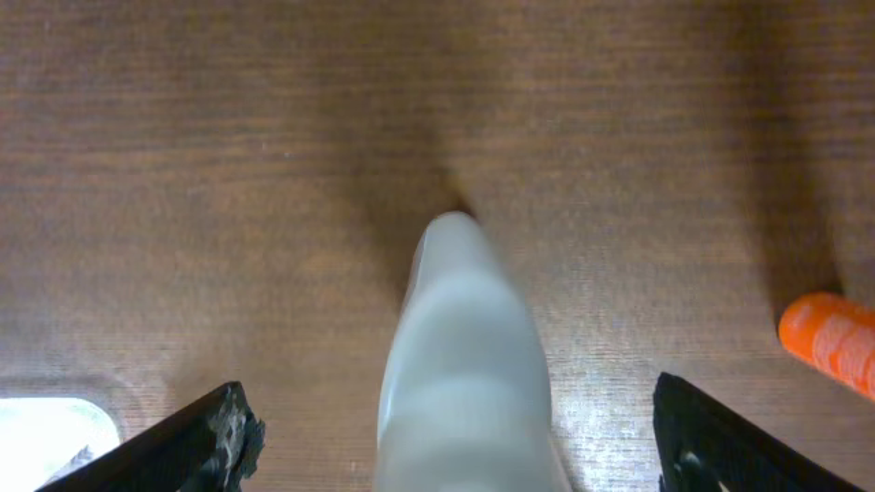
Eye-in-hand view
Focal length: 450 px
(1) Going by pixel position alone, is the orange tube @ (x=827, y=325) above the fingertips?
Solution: Yes.
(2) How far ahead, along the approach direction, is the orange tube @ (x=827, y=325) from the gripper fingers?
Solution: It's 59 mm.
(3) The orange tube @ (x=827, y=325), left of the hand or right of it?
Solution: That's right.
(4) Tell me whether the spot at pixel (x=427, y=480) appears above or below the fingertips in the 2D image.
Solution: The spot at pixel (x=427, y=480) appears below the fingertips in the 2D image.
